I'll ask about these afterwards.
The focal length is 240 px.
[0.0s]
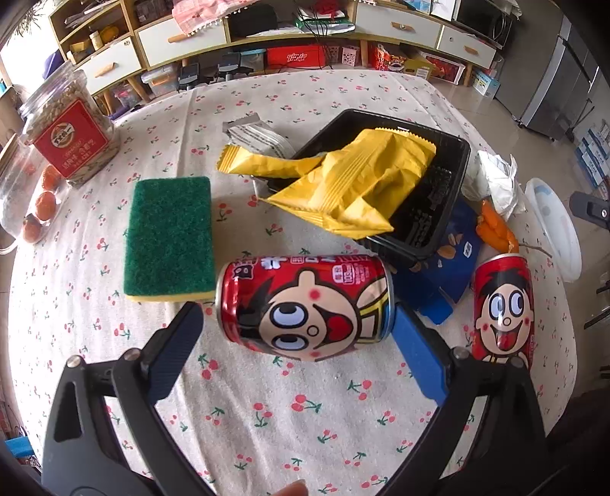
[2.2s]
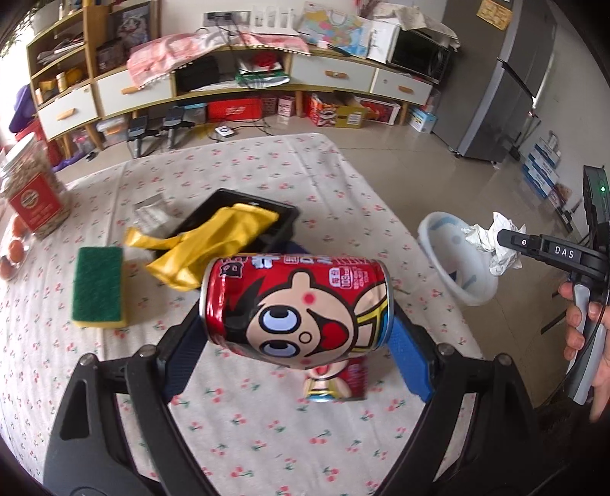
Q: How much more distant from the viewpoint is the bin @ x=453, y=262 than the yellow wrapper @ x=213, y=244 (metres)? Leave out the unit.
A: 0.226
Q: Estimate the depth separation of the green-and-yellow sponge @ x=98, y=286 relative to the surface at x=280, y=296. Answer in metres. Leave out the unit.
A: 0.073
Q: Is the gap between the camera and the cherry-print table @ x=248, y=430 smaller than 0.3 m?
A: yes
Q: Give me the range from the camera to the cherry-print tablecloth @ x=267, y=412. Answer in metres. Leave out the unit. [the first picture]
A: 0.117
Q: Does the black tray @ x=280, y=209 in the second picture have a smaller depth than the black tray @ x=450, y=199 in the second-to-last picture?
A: no
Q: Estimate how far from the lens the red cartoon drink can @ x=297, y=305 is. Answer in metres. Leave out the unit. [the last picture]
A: 0.094
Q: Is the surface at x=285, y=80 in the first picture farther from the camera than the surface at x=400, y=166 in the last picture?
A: no
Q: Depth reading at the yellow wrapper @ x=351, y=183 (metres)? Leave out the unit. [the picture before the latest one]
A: 0.117
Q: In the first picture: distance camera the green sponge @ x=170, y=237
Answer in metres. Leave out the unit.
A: 0.132
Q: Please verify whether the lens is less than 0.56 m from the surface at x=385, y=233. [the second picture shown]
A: yes
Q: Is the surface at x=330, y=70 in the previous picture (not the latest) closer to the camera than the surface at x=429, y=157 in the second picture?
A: yes
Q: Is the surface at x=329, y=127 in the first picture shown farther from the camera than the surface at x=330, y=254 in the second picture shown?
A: no
